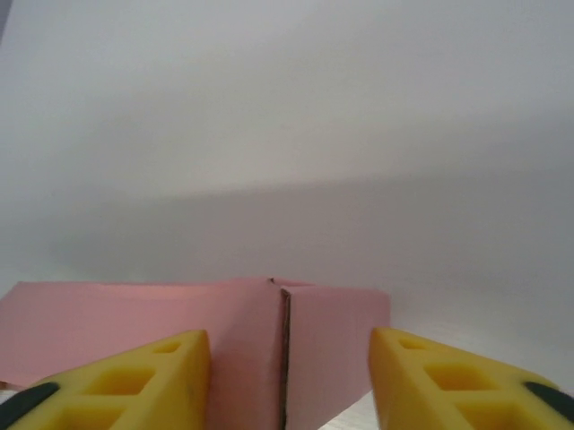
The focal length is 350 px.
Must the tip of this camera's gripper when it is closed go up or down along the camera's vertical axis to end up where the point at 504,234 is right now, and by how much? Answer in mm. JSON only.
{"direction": "up", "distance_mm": 27}

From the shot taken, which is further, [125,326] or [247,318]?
[125,326]

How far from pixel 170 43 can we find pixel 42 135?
21.8 cm

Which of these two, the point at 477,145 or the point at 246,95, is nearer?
the point at 477,145

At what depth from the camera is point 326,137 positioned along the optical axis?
21.6 cm

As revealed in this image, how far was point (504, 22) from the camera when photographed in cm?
17.7

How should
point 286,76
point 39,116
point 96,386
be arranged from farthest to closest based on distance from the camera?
point 39,116, point 286,76, point 96,386

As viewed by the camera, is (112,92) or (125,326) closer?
(125,326)

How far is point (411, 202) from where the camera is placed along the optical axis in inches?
7.15

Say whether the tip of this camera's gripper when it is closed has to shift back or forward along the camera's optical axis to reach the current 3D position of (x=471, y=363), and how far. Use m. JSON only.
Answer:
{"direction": "back", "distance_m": 0.022}

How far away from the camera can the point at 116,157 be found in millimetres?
327

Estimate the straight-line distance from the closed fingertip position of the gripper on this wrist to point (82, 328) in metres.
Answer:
0.087

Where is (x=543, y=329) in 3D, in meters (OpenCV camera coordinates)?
(0.105, 0.048, 0.143)

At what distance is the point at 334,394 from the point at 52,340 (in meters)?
0.111

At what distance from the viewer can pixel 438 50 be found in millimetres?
192

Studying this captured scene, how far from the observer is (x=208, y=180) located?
25.9 cm

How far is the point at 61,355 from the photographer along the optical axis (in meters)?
0.129

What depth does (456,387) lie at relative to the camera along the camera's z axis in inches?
2.88

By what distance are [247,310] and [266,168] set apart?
0.499 feet

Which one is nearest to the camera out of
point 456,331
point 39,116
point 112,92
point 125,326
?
point 125,326

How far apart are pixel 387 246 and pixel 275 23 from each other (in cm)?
18.6

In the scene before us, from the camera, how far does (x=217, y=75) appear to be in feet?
0.915

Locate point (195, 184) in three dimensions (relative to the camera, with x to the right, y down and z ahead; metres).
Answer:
(-0.070, -0.022, 0.265)

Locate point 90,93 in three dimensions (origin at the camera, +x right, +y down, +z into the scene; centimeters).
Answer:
(-21.7, -13.2, 37.8)

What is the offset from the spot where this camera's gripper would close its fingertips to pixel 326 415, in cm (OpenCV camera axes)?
(1.0, 2.5, 1.1)

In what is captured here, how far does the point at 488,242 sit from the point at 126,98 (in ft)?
1.096

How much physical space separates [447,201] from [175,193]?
19.7 cm
